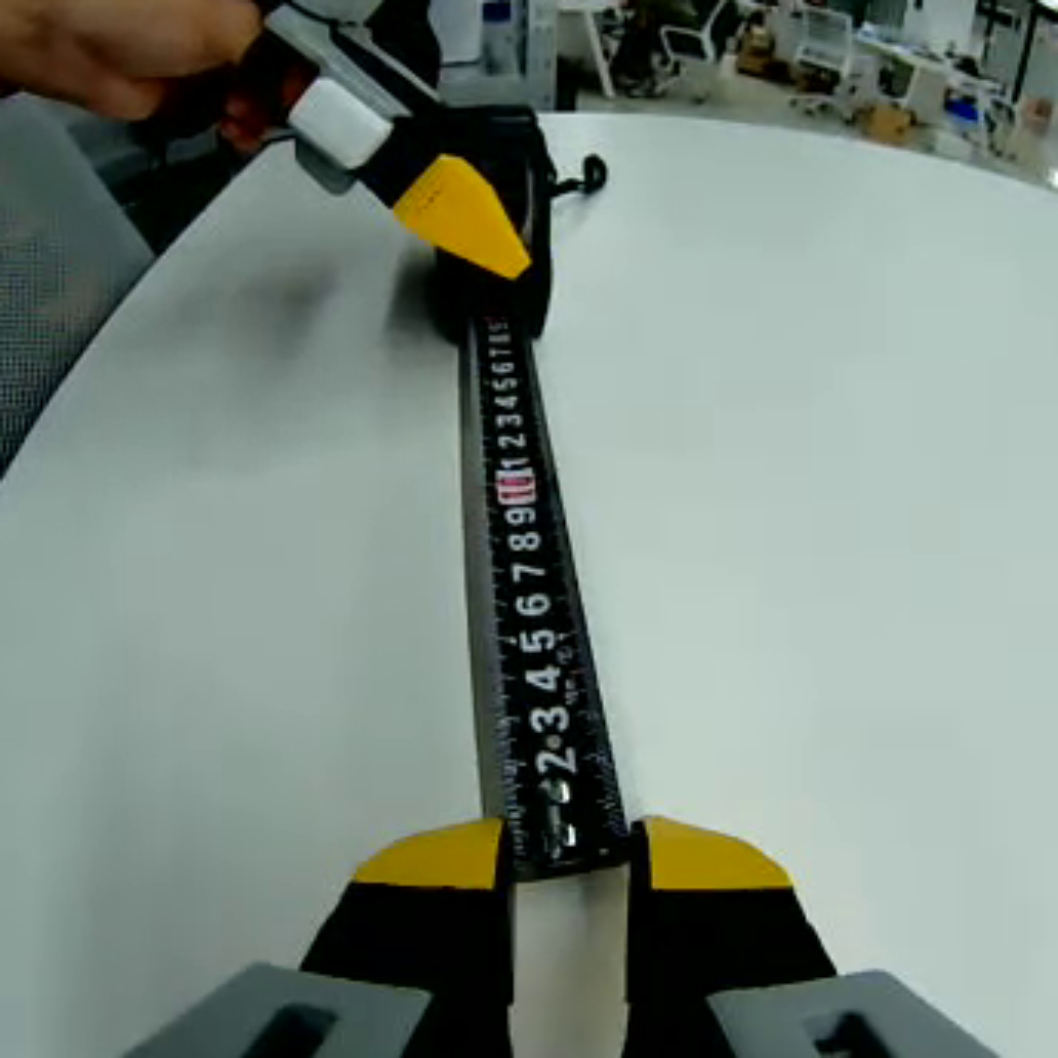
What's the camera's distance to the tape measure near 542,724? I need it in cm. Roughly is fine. I'd say 13cm.
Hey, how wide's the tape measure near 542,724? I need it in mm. Just about 26mm.
